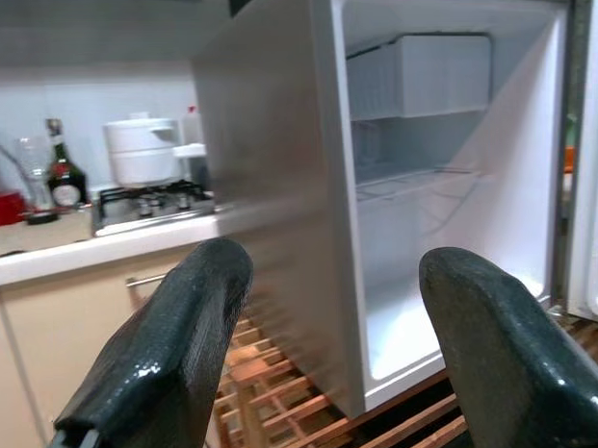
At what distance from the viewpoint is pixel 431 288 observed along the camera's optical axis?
9.7cm

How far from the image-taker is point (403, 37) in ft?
1.585

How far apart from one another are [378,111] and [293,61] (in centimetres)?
22.9

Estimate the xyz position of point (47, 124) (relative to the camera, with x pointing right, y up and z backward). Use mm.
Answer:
(-642, 254, -998)

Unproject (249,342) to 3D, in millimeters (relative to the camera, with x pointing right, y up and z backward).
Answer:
(-79, -193, -633)

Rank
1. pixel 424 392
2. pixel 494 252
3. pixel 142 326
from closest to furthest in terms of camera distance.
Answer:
1. pixel 142 326
2. pixel 424 392
3. pixel 494 252

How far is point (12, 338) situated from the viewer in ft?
2.173

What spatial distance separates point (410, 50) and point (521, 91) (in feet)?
0.595

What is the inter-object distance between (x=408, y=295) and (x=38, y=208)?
37.07 inches

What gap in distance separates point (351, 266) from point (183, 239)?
0.457 metres

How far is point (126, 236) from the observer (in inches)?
28.09

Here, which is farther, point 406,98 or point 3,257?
point 3,257

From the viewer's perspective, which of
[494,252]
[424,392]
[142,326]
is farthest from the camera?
[494,252]

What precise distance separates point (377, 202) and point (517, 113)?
237mm

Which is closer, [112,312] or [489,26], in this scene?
[489,26]

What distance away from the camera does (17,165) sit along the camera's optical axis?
1038mm

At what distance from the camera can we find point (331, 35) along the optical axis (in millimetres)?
327

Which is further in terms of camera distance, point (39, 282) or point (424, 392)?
point (39, 282)

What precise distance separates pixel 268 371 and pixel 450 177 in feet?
1.390

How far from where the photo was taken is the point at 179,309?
2.59 inches

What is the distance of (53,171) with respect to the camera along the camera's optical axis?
3.292ft

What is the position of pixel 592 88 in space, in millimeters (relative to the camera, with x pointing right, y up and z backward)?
(352, 163, -463)

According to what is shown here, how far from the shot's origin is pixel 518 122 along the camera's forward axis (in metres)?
0.556
